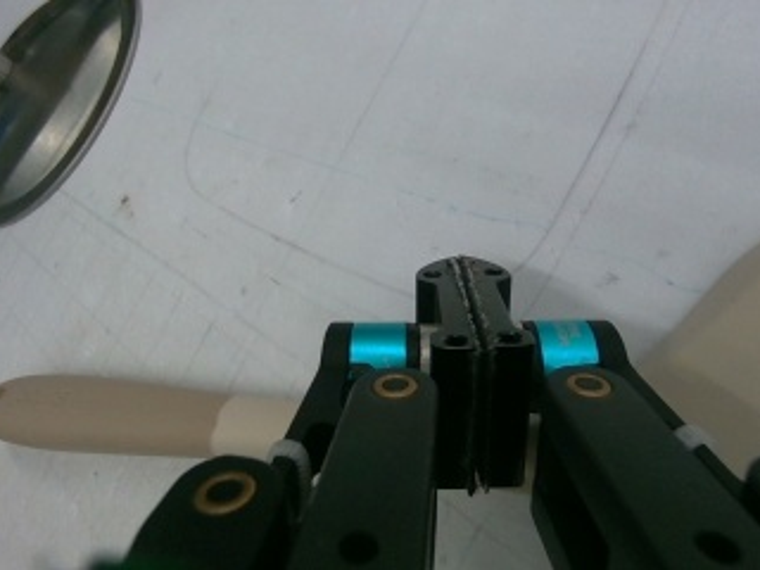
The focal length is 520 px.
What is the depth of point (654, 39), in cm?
11.3
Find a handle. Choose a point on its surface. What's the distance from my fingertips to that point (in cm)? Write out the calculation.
Where the fingertips would meet: at (447, 314), depth ≈ 11.2 cm
Handle: at (93, 414), depth ≈ 14.4 cm
Forward = object depth - fingertip depth = 14.4 - 11.2 = 3.2 cm
Right of the fingertips ≈ -9.7 cm
Down from the fingertips ≈ 3.0 cm
Total distance = √(forward² + right² + down²) = √(3.2² + (-9.7)² + 3.0²) = 10.6 cm
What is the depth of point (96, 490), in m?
0.159
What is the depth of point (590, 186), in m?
0.110
